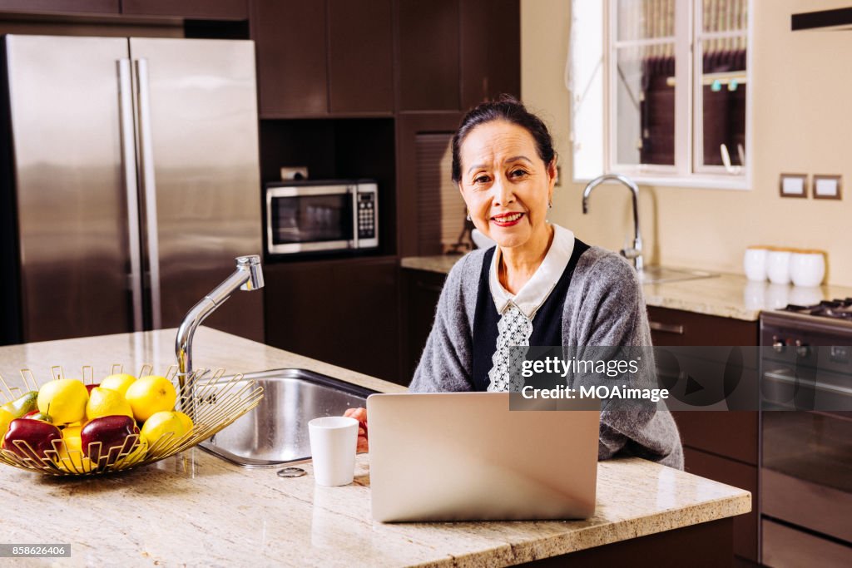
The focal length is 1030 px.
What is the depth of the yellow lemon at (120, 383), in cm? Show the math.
Edge pixels: (99, 387), (136, 378)
Real span ≈ 6.6 cm
Span in pixels = √((136 − 99)² + (387 − 378)²) = 38 px
Distance from the camera = focal length × real span ÷ span in pixels = 1030 × 6.6 ÷ 38 = 178.9 cm
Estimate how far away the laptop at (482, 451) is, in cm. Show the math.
Edge pixels: (369, 461), (598, 461)
Real span ≈ 31.8 cm
Span in pixels = 598 − 369 = 229 px
Distance from the camera = focal length × real span ÷ span in pixels = 1030 × 31.8 ÷ 229 = 143.0 cm
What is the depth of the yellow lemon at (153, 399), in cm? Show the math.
Edge pixels: (127, 402), (172, 383)
Real span ≈ 8.3 cm
Span in pixels = √((172 − 127)² + (402 − 383)²) = 49 px
Distance from the camera = focal length × real span ÷ span in pixels = 1030 × 8.3 ÷ 49 = 174.5 cm
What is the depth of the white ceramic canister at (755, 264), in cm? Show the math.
Edge pixels: (755, 246), (755, 282)
Real span ≈ 13.2 cm
Span in pixels = 282 − 246 = 36 px
Distance from the camera = focal length × real span ÷ span in pixels = 1030 × 13.2 ÷ 36 = 377.7 cm
